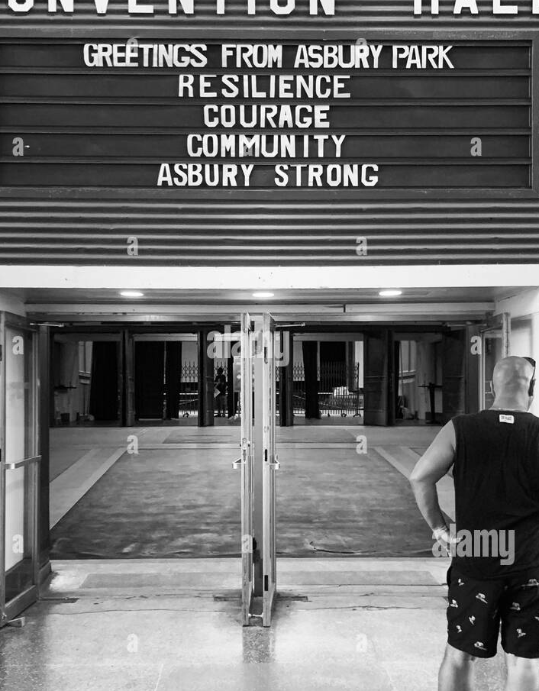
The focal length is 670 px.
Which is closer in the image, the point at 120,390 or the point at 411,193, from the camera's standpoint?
the point at 411,193

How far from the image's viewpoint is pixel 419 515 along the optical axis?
9.44 metres

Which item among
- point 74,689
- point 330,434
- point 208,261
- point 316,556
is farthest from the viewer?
point 330,434

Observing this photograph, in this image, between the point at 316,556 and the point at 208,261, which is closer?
the point at 208,261

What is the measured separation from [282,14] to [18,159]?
240 cm

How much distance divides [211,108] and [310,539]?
17.0 ft

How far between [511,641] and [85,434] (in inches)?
651

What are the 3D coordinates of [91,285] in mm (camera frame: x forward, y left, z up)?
(5338, 1420, 472)

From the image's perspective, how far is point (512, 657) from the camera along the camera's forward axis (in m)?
3.13

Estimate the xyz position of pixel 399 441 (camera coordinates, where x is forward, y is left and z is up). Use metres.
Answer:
(16.82, -3.26, -2.43)

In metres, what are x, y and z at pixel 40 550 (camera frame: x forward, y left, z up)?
(6.27, 2.21, -1.97)

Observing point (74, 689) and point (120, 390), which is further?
point (120, 390)

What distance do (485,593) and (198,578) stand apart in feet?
13.4

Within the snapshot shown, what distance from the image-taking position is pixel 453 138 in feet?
18.2

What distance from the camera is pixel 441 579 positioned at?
6.52 meters

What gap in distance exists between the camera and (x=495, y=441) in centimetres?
321

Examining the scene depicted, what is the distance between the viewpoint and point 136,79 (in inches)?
214

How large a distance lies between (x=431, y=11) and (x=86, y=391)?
20721 mm

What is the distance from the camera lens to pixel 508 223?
550 cm

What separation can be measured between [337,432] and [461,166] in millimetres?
14258

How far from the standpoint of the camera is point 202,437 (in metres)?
17.7

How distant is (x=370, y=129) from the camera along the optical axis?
5.51m

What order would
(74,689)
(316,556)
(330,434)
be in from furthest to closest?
(330,434) > (316,556) > (74,689)
